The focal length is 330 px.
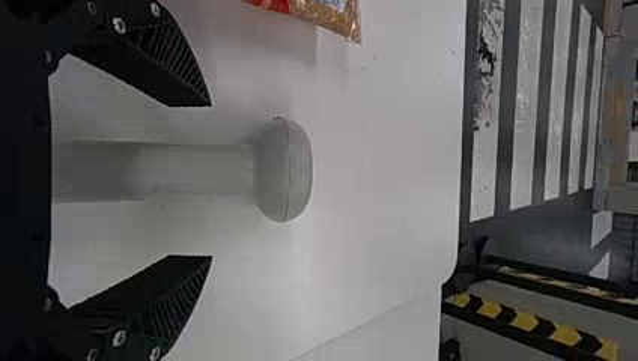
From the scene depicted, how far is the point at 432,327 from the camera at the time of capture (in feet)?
1.685

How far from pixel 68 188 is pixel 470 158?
2.275 m

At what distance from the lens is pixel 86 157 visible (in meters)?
0.173

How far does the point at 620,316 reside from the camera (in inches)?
71.16

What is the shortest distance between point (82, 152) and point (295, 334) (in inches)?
8.91

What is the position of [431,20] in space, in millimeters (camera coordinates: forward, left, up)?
(401, -132, 196)

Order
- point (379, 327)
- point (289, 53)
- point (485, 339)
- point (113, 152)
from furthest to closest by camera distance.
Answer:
point (485, 339) > point (379, 327) > point (289, 53) > point (113, 152)

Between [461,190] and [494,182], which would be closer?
[461,190]

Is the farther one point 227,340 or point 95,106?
point 227,340

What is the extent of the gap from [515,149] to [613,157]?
14.090 feet

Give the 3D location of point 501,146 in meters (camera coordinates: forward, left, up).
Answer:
(2.488, -1.360, 0.249)

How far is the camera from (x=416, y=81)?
1.276 feet

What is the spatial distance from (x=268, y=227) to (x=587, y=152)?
567.3cm

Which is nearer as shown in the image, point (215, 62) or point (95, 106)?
point (95, 106)

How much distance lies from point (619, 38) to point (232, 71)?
6.758 metres

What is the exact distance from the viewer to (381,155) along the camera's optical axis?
35.7 centimetres

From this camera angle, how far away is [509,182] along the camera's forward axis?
2649 millimetres

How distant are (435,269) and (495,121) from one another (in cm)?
229.3

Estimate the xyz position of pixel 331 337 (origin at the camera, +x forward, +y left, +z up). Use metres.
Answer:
(0.333, -0.008, -0.162)

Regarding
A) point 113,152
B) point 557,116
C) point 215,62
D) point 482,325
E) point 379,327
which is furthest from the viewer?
point 557,116

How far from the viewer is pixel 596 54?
449.6 centimetres

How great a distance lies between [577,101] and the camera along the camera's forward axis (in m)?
3.949

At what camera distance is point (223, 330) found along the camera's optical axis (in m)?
0.249
